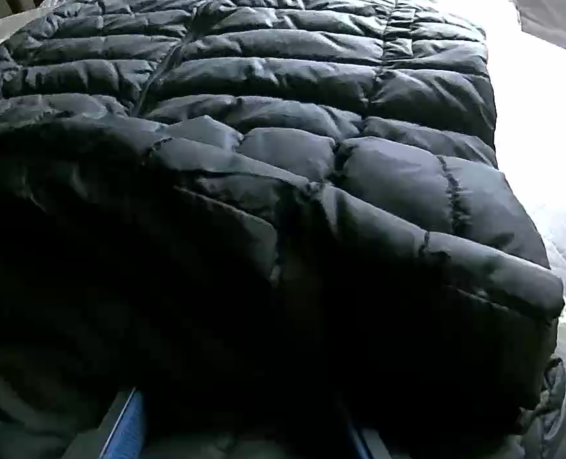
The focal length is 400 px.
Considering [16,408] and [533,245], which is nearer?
[16,408]

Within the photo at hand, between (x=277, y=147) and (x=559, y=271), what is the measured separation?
15.7cm

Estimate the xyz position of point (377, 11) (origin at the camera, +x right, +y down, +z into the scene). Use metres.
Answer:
(0.076, -0.168, 0.269)

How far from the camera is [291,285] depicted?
0.099m

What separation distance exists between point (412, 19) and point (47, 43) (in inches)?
11.28

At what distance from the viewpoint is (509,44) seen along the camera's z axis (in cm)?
33.3

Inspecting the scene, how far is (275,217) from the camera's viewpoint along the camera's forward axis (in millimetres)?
103

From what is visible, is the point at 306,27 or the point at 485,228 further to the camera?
the point at 306,27

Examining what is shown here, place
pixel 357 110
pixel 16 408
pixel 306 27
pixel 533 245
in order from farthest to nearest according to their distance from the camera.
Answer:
pixel 306 27
pixel 357 110
pixel 533 245
pixel 16 408

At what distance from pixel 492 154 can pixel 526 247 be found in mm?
80

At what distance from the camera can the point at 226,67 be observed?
218 millimetres

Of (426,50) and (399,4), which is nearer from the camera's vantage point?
(426,50)

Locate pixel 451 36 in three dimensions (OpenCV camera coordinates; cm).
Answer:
(11.3, -13.0, 22.6)

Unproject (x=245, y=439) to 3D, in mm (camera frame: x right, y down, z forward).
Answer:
(-9, 58, 100)

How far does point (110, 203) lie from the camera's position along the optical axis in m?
0.105

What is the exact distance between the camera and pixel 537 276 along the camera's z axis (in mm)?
87

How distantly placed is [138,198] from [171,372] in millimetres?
50

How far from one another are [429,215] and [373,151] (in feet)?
0.104

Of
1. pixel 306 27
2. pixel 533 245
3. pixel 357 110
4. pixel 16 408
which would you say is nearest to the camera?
pixel 16 408

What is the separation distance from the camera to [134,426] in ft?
0.287

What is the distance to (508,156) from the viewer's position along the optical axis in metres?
0.225

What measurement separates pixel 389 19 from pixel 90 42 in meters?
0.222

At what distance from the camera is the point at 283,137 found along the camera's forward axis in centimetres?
14.9
